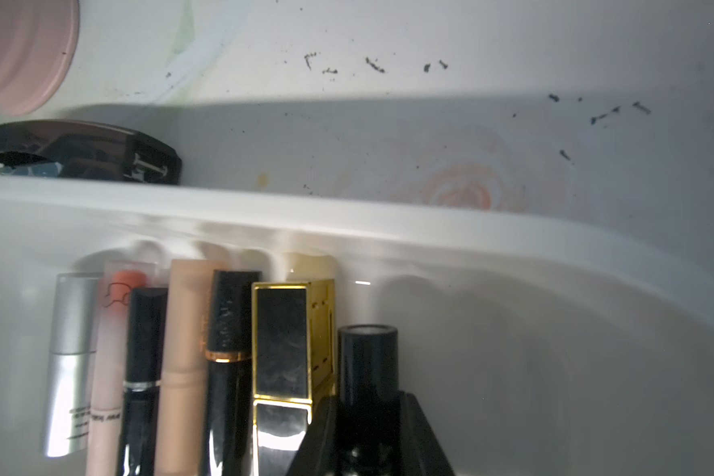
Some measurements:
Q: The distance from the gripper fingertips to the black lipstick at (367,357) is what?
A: Around 2.7 centimetres.
